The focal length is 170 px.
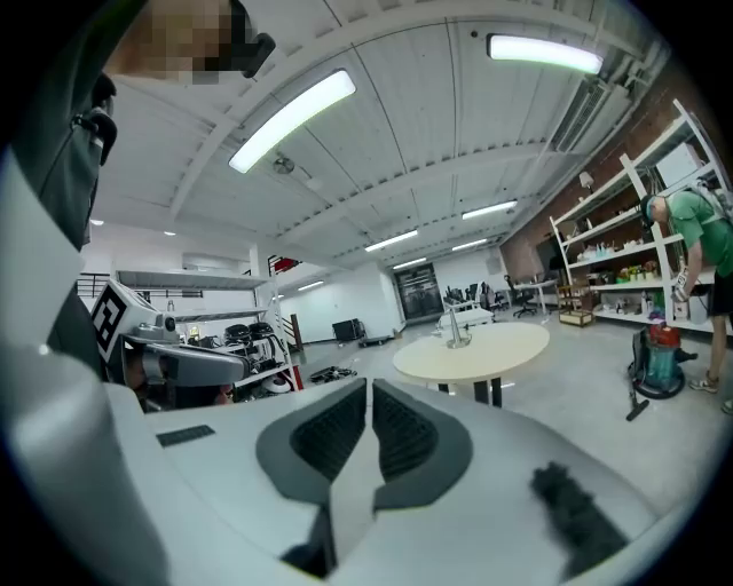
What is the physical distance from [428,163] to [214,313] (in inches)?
138.60

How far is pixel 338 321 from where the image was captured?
19.920 feet

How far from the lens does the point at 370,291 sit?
5686 millimetres

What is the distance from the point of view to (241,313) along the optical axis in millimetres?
2087

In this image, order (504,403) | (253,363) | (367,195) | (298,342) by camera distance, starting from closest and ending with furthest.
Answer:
(504,403) < (253,363) < (367,195) < (298,342)

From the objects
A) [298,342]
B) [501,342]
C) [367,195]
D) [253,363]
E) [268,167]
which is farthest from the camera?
[298,342]

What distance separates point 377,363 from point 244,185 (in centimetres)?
391.7

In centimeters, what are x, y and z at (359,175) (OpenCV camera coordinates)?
(-15.7, -170.0, 217.1)

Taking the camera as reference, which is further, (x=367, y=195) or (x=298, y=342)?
(x=298, y=342)

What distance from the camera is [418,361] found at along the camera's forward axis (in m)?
0.98

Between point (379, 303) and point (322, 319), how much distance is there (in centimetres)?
228.3

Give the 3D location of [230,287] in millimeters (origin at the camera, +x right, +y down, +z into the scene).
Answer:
(-2162, -103, 2249)

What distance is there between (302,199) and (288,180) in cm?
48.6

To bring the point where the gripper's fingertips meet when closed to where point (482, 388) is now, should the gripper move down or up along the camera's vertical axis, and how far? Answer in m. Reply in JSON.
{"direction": "down", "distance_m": 0.461}

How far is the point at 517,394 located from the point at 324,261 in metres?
4.98

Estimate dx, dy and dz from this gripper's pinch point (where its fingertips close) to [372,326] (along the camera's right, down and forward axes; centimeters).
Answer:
(10.0, 103.0, 557.7)

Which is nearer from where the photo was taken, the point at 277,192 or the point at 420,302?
the point at 277,192

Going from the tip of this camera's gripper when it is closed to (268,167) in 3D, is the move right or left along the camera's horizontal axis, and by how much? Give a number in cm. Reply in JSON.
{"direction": "left", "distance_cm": 118.5}

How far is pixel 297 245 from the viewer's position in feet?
12.60

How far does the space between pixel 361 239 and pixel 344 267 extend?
1442mm

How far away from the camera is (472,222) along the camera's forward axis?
14.717 feet

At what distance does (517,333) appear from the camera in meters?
0.91

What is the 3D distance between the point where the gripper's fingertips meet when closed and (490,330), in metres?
1.46

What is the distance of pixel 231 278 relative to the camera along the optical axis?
6.278 ft

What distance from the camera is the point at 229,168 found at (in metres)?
1.36

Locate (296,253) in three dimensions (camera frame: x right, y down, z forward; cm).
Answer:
(-174.4, -96.8, 381.7)

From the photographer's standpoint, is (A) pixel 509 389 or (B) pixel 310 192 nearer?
(A) pixel 509 389
